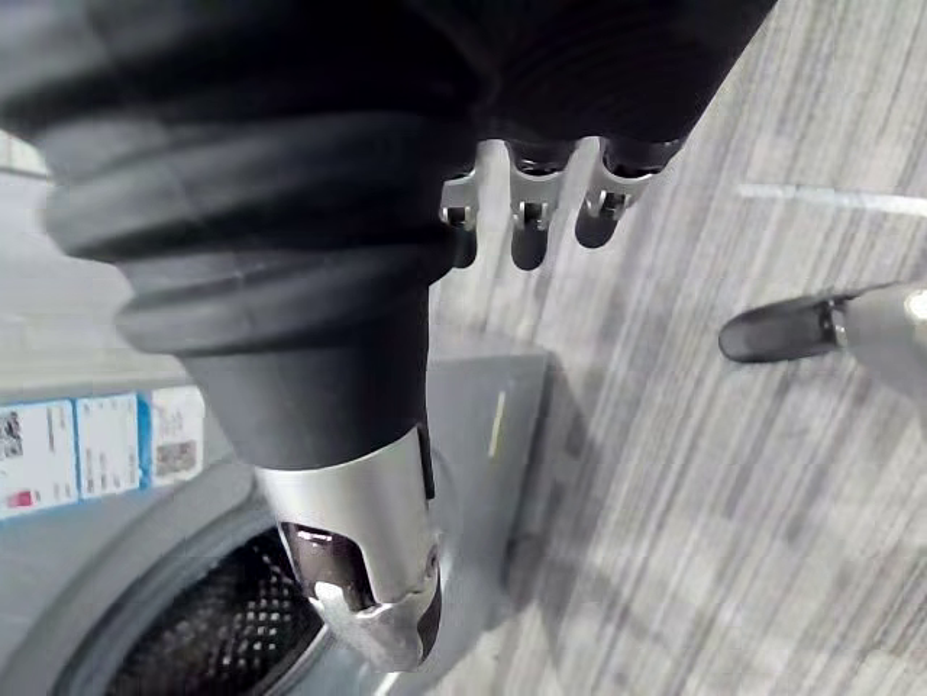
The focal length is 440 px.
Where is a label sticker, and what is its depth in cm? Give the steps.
Pixel: (36, 431)
Opposite edges: (33, 405), (39, 508)
Size in the image = sqrt((39 - 33)^2 + (508 - 405)^2) = 103 px
Actual size: about 5.7 cm
Depth = focal length * actual size / size in the image = 440 * 5.7 / 103 = 24.3 cm
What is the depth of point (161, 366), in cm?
36.1
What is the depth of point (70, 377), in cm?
29.7
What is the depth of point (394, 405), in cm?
6.1
